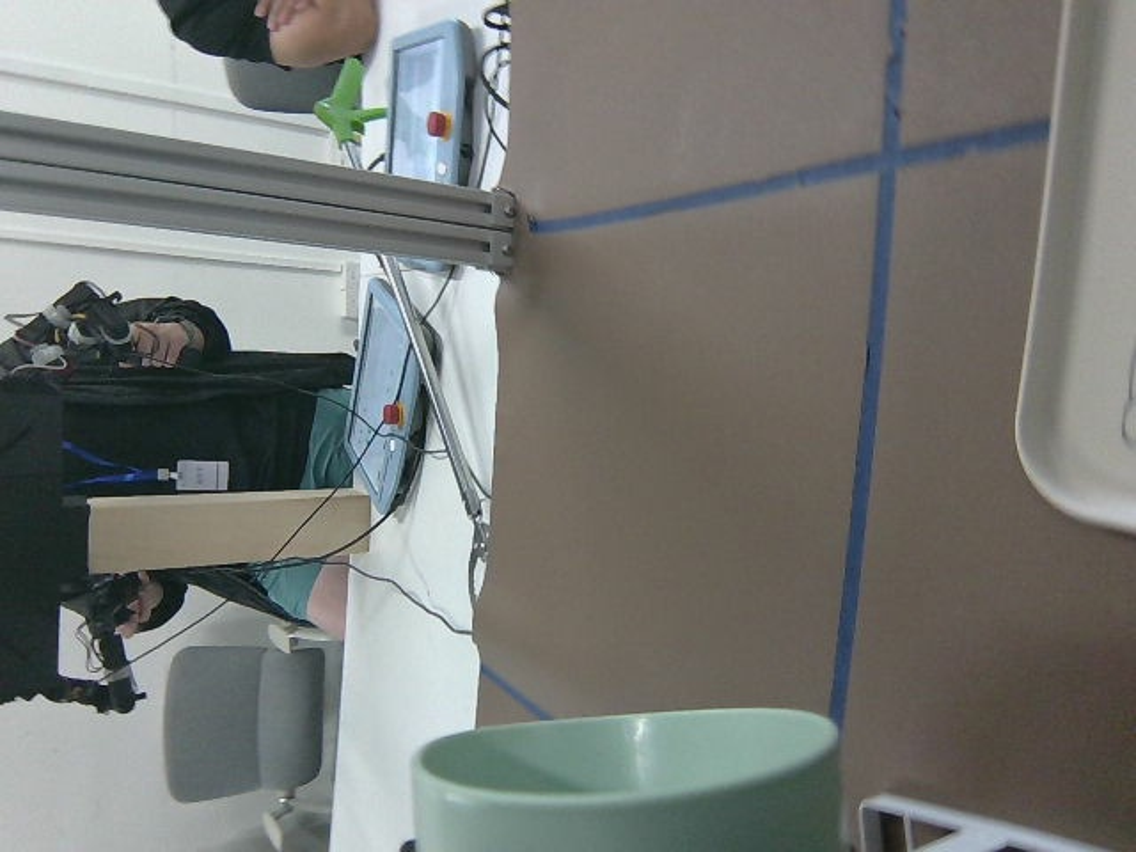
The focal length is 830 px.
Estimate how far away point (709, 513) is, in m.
0.523
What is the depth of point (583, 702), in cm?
63.8
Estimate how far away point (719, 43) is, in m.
0.513
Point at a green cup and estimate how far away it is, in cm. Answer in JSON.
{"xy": [480, 806], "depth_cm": 16.9}
